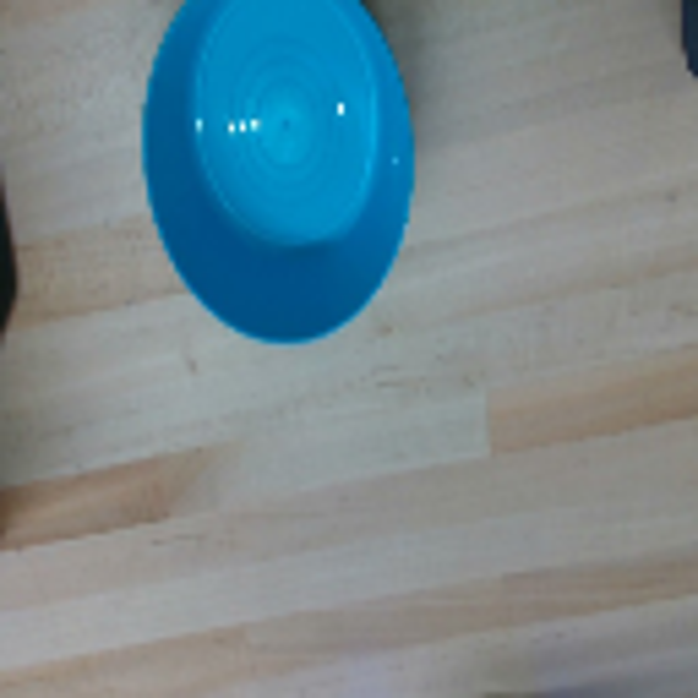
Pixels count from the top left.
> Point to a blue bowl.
(275, 166)
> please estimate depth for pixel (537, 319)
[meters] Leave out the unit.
0.387
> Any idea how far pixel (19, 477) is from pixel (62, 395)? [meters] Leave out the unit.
0.056
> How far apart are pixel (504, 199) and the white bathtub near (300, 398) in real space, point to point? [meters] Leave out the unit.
Not in frame.
